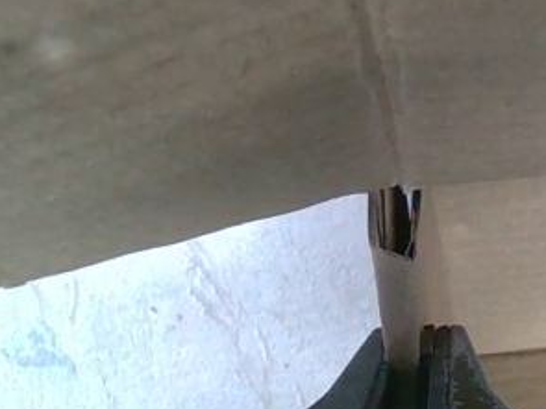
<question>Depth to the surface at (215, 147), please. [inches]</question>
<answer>4.0 inches</answer>
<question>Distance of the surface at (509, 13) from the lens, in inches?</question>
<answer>3.3 inches</answer>
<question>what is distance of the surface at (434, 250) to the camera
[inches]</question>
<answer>6.6 inches</answer>
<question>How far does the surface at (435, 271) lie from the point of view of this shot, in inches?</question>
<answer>6.8 inches</answer>
